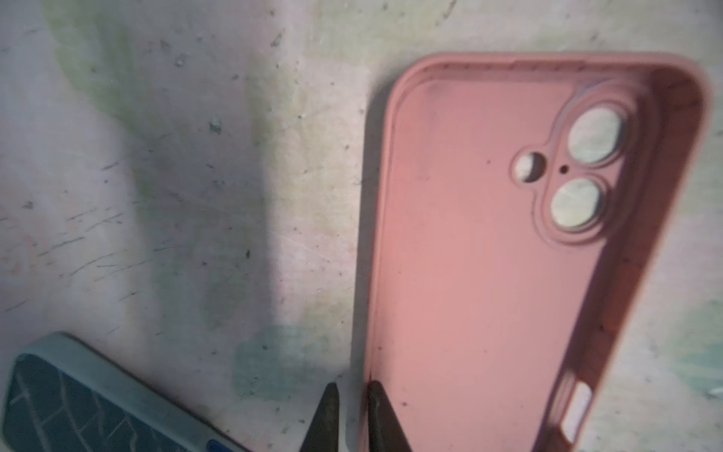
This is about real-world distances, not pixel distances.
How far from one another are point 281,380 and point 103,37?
12.5 centimetres

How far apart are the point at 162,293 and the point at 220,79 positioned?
0.078 metres

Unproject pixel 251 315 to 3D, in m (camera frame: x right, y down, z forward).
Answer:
(-0.039, 0.025, 0.099)

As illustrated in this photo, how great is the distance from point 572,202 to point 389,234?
0.181ft

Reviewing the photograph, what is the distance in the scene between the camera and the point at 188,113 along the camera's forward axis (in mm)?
82

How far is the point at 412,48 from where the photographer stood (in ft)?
0.230

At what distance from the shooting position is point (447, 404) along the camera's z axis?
3.88 inches

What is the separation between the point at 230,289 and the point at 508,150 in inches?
4.10

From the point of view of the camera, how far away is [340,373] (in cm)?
10.2

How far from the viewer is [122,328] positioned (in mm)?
109

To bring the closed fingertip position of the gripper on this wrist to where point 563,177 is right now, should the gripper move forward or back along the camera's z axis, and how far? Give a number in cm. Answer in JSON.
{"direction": "back", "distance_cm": 1.9}

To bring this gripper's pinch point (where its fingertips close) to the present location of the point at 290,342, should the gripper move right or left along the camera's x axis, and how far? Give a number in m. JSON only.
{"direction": "left", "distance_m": 0.024}

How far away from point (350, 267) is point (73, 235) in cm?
11.0

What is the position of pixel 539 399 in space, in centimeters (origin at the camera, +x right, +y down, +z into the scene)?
(7.0, 5.3, 9.4)

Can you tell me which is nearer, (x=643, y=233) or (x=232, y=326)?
(x=643, y=233)

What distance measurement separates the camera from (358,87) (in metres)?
0.074

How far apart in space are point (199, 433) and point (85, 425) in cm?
5.1

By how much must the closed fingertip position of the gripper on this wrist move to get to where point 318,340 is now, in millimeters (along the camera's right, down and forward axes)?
(-12, -17, 5)

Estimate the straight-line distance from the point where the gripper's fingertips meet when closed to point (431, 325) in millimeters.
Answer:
38

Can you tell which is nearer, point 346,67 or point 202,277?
point 346,67

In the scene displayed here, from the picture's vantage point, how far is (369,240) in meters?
0.086

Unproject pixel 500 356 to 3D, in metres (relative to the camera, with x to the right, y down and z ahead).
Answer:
(0.053, 0.037, 0.091)

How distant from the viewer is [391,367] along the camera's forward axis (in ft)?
0.316

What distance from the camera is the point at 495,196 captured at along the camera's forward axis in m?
0.078
